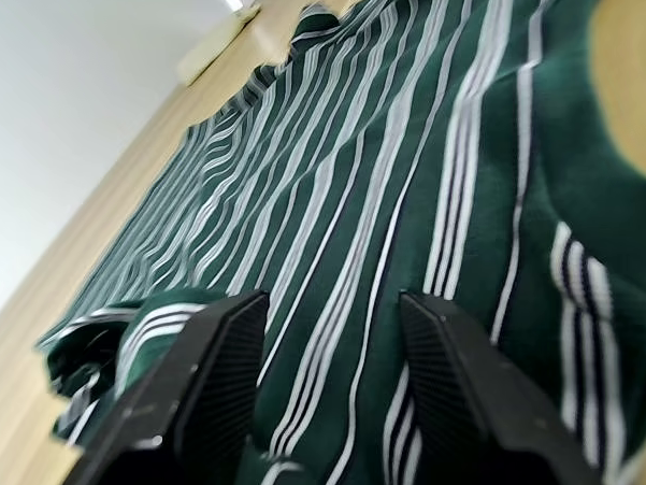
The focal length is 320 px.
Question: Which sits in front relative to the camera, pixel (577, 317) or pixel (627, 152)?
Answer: pixel (577, 317)

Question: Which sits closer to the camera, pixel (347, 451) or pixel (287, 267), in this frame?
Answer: pixel (347, 451)

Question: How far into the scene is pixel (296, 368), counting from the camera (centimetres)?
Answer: 11.9 centimetres

